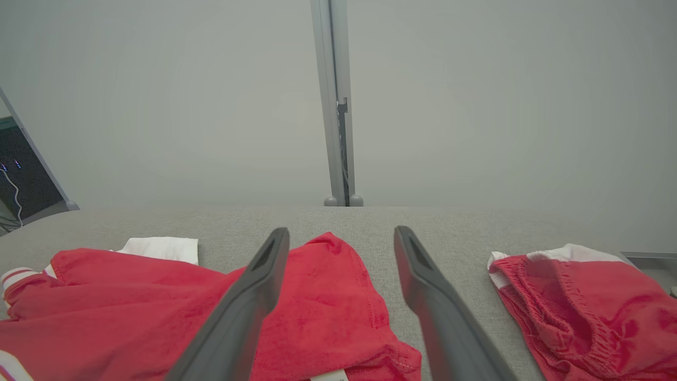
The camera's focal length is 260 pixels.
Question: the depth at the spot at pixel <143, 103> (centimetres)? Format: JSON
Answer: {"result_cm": 69.3}

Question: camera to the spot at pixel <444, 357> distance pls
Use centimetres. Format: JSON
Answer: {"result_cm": 6.2}

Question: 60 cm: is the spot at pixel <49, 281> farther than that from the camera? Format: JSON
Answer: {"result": false}

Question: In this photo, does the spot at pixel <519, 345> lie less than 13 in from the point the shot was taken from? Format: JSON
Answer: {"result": true}

